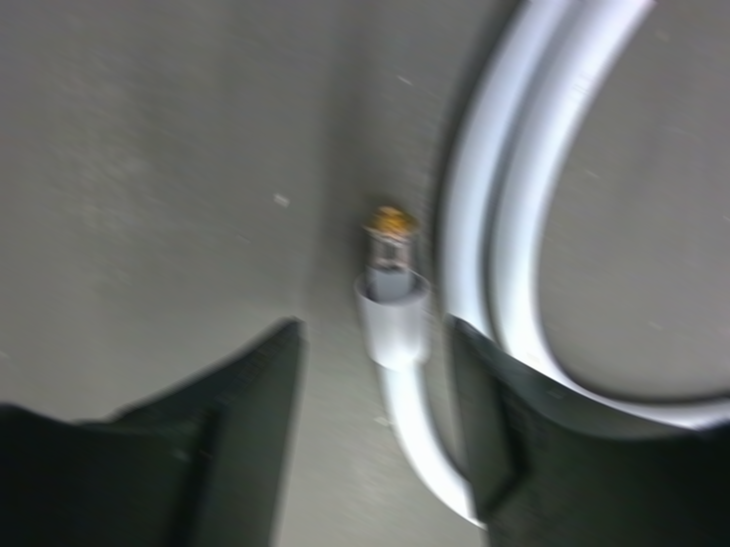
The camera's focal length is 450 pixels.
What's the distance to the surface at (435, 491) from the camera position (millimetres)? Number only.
196
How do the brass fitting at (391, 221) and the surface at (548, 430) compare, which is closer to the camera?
surface at (548, 430)
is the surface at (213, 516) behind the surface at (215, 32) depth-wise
Nope
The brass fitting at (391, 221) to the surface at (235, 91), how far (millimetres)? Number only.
58
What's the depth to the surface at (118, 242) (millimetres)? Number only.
139
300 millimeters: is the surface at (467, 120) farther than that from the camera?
Nope
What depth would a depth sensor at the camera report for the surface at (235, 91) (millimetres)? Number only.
123
